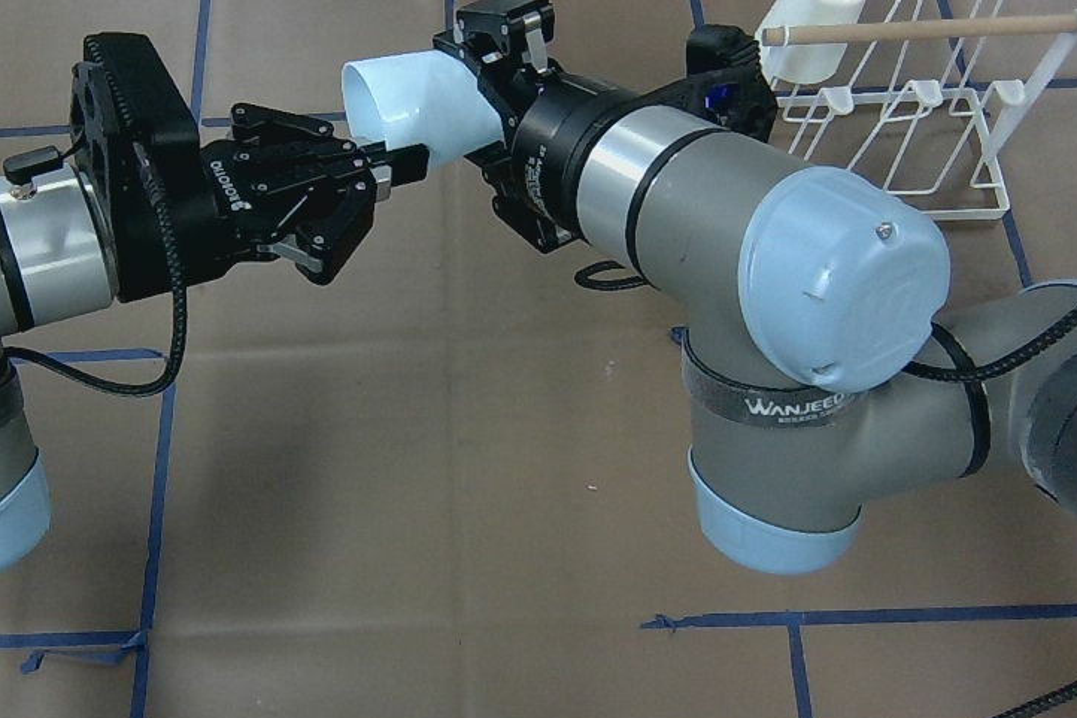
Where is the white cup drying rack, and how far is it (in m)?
(980, 138), 0.925 m
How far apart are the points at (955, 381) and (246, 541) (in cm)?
54.7
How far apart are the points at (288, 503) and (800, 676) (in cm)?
40.8
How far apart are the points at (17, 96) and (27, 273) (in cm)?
61.8
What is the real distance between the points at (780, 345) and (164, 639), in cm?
57.4
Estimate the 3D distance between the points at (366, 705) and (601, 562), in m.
0.207
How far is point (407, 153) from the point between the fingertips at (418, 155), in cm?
1.6
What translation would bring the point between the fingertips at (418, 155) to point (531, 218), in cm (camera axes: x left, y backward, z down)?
-6.5, -0.1, 3.6
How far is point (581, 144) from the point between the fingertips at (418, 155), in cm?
13.1
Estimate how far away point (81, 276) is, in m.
0.497
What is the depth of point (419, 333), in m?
0.892
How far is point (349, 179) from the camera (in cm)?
56.1
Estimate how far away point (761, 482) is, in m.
0.452
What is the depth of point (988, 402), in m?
0.450
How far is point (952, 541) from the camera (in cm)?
79.6
